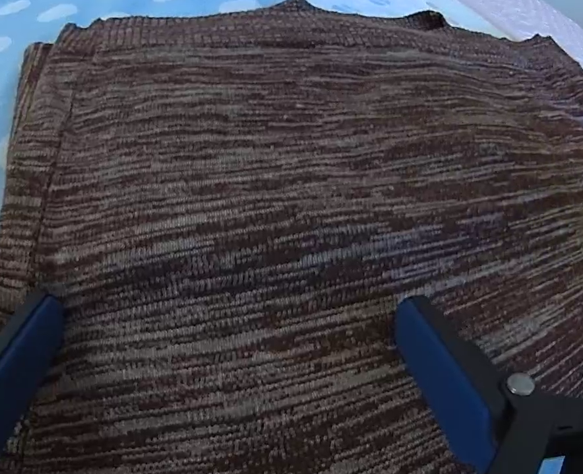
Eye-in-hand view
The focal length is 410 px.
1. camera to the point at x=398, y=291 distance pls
The depth is 124 millimetres.
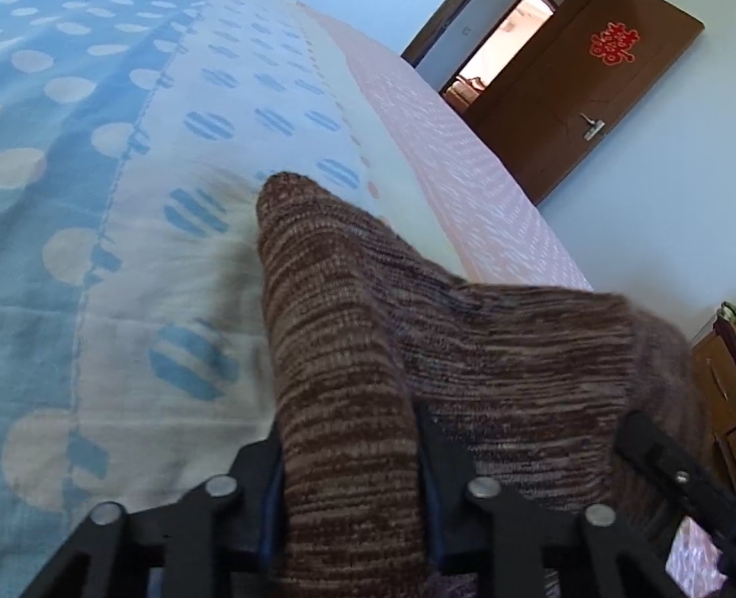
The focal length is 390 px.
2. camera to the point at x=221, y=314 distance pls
The depth is 125 millimetres.
